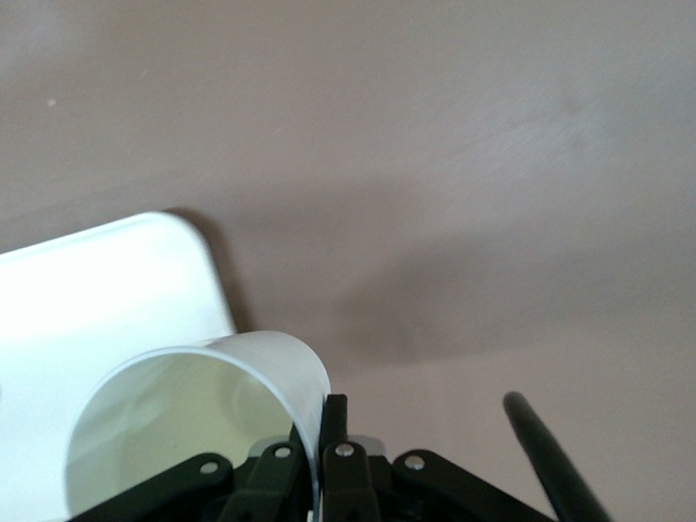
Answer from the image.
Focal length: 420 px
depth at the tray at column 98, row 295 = 27.9 centimeters
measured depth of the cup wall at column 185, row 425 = 17.1 centimeters
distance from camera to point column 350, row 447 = 11.8 centimeters
